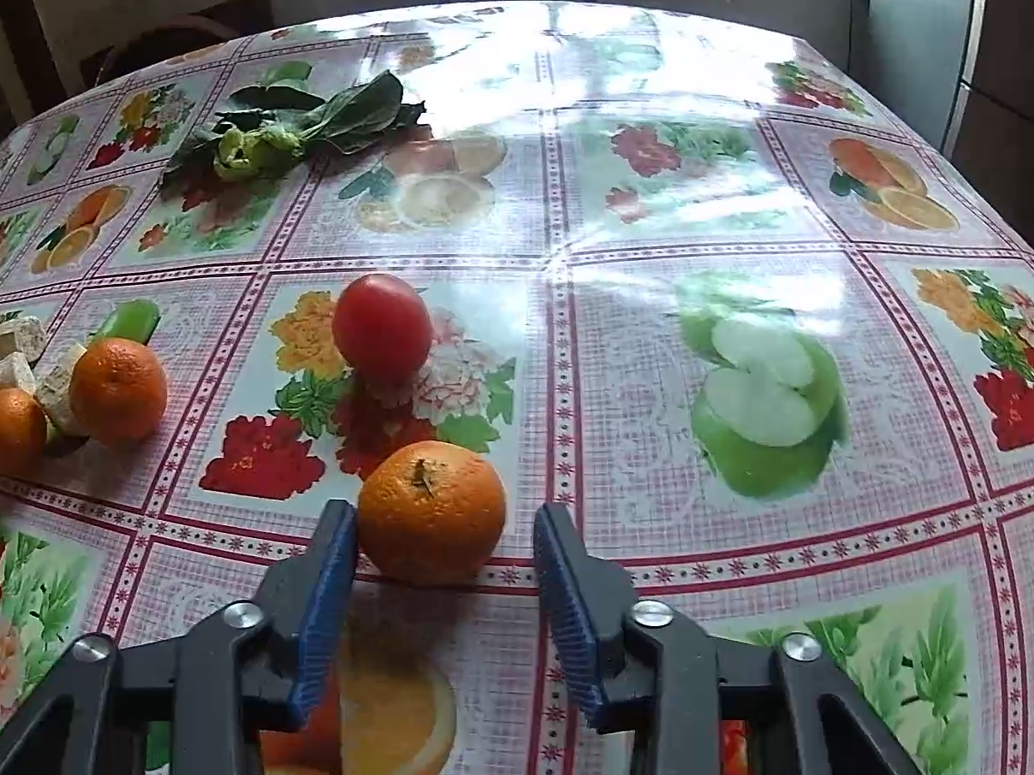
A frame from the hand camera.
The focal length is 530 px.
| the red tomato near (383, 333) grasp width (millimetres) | 34 |
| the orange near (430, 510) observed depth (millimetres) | 109 |
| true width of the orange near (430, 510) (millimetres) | 33 |
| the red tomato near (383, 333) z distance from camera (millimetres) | 153 |
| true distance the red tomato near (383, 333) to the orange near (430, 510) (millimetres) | 62 |
